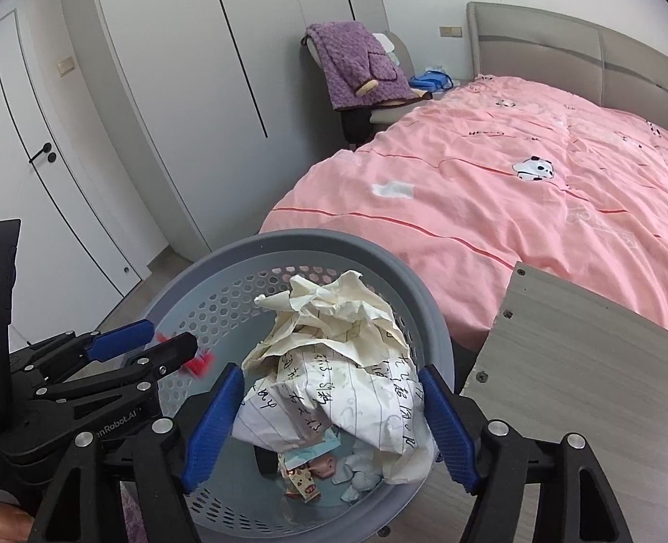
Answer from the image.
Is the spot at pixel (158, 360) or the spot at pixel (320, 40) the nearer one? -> the spot at pixel (158, 360)
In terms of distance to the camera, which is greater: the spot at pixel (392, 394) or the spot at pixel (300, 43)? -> the spot at pixel (300, 43)
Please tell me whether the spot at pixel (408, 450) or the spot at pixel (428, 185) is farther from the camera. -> the spot at pixel (428, 185)
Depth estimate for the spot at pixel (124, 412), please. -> ~8.7 cm
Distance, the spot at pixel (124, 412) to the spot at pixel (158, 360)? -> ~5.1 cm
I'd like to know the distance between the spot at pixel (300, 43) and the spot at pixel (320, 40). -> ~25.8 cm
